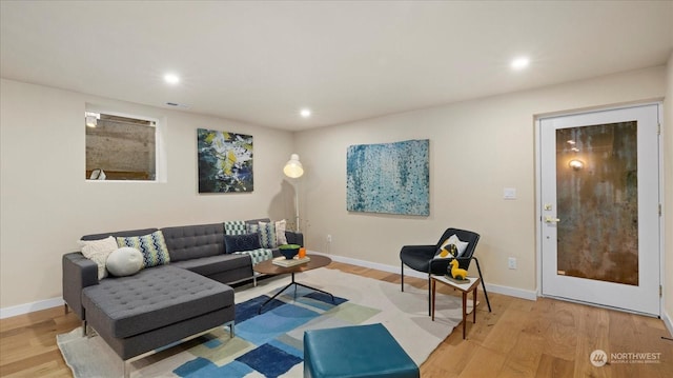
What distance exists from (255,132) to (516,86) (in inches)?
154

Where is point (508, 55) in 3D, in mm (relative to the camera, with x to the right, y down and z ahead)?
(1469, -1141, 2621)

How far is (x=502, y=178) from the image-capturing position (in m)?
3.72

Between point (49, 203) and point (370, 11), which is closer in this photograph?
point (370, 11)

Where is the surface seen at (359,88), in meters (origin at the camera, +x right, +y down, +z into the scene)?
(0.26, -1.14, 3.49)

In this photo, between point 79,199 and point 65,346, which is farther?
point 79,199

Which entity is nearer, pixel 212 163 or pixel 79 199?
pixel 79 199

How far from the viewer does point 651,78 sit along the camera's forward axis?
2.90 m

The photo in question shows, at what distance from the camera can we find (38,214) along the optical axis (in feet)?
10.7

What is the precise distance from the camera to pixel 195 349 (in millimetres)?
2465

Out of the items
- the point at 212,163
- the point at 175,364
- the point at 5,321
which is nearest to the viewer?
the point at 175,364

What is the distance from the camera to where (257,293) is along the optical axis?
3748mm

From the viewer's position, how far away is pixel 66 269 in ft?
9.87

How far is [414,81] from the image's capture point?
3.26m

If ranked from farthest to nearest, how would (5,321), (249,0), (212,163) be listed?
1. (212,163)
2. (5,321)
3. (249,0)

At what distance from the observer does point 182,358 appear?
233 centimetres

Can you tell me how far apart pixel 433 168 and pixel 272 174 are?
2.86 m

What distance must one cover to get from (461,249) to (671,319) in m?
1.74

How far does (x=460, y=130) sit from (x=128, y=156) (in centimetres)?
438

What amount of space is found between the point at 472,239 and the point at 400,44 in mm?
2145

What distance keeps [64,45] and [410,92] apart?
10.6 ft

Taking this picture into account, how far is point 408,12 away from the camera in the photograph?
1.98 meters

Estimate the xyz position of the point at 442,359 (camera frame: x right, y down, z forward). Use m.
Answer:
(0.80, 1.30, 2.33)
